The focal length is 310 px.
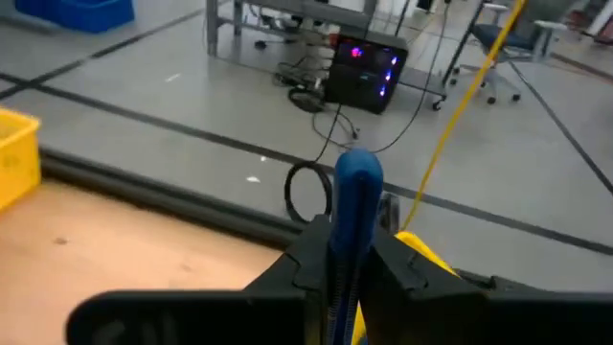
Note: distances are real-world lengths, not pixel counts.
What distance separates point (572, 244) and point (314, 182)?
1360 millimetres

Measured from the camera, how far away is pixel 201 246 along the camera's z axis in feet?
0.812

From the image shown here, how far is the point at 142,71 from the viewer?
2.108m

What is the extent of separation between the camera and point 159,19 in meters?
2.862

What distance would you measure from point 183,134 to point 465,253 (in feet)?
5.028

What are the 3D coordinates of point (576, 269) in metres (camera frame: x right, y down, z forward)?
(1.261, 0.452, 1.440)

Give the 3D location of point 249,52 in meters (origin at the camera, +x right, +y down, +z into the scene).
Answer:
(-0.507, -1.051, 2.676)

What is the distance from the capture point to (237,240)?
0.257 metres

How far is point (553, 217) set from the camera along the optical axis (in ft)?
5.630

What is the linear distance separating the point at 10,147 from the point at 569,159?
2.954m

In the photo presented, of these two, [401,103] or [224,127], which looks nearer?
[224,127]

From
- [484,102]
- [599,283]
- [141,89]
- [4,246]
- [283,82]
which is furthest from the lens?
[484,102]

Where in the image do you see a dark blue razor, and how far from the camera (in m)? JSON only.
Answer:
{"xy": [355, 187], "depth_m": 0.069}

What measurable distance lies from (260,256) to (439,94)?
258.8 centimetres

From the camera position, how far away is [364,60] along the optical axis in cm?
210.5

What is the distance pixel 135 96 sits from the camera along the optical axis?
6.125 feet

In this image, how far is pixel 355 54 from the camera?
82.51 inches

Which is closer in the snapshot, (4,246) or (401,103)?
(4,246)
